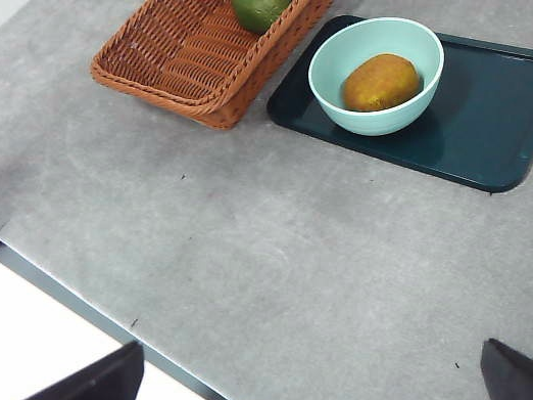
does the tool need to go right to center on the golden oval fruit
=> Yes.
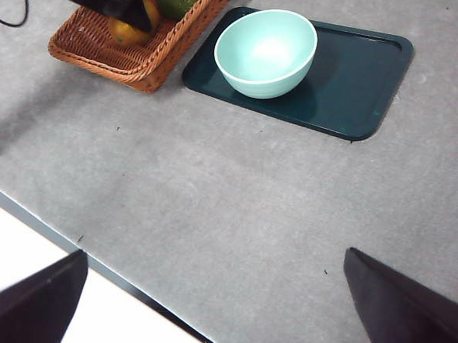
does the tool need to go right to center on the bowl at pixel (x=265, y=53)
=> Yes.
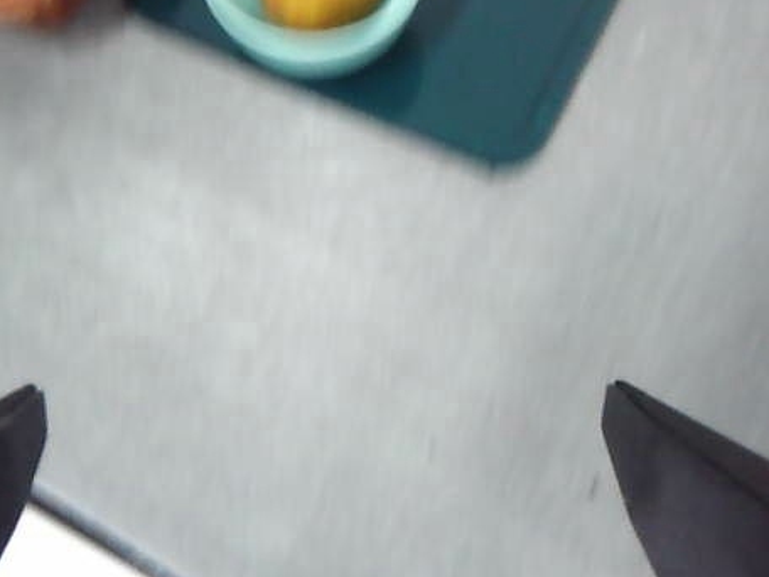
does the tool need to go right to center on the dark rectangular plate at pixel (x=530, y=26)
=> Yes.
